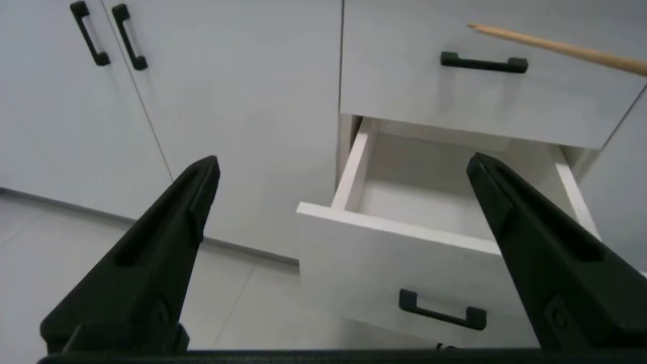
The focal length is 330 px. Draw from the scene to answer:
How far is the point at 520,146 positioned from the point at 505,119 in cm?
20.6

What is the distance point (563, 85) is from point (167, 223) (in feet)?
1.641

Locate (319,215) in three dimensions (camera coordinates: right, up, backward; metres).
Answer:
(-0.002, -0.031, -0.366)

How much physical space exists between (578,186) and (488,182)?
0.508 meters

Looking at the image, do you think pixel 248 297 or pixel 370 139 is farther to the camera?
pixel 248 297

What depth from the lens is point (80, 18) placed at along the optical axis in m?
0.515

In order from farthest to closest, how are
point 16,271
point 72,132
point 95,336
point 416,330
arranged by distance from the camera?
point 16,271, point 72,132, point 416,330, point 95,336

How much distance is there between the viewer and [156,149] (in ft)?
2.230

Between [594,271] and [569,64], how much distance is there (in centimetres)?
44.1

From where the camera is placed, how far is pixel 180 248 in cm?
9.4

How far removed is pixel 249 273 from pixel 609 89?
79.1cm

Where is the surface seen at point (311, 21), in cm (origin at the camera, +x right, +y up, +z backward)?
(-1.4, 22.5, -44.7)

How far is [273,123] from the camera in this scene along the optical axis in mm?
567

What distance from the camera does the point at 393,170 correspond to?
0.677 m

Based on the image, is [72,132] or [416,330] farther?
[72,132]

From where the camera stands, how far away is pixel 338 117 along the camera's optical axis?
53.0 centimetres

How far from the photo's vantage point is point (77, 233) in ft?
3.110

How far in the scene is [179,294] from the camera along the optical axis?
0.093 m

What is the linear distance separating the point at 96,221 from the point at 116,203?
7.85 inches

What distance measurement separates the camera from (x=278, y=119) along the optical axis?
559 millimetres

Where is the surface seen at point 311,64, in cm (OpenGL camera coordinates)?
(-1.5, 18.1, -48.5)

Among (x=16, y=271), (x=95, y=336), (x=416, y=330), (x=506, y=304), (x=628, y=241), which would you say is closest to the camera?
(x=95, y=336)

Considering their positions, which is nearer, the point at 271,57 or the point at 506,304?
the point at 506,304
